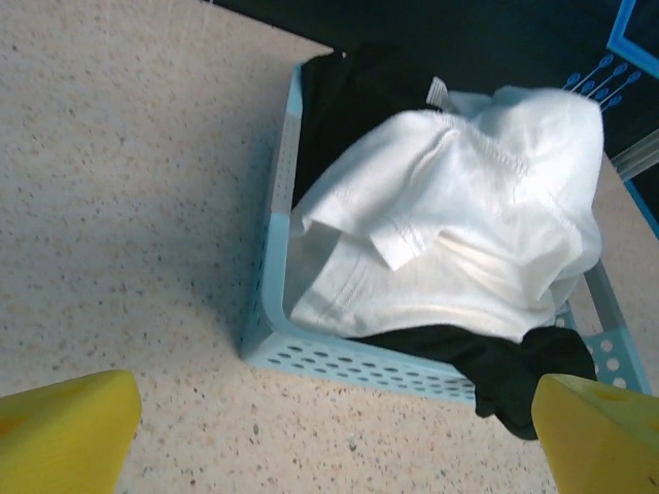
**If we cropped this photo down to only its right half, would the part of the black garment located at (507,369) still be in it?**
yes

**Which way does the black garment located at (507,369) travel if it's shoved outward, away from the photo's middle, right or left?**
right

